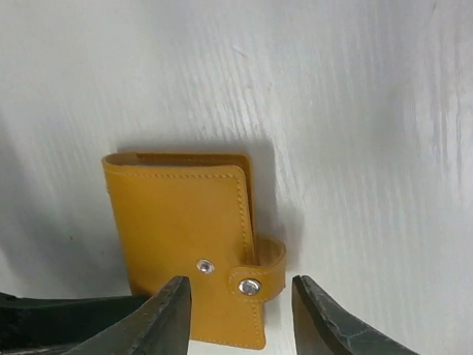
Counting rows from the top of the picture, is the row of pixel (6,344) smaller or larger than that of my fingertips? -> Larger.
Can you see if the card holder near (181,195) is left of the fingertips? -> Yes.
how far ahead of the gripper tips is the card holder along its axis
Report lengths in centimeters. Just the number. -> 5.8
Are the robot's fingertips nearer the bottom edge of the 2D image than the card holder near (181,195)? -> Yes.
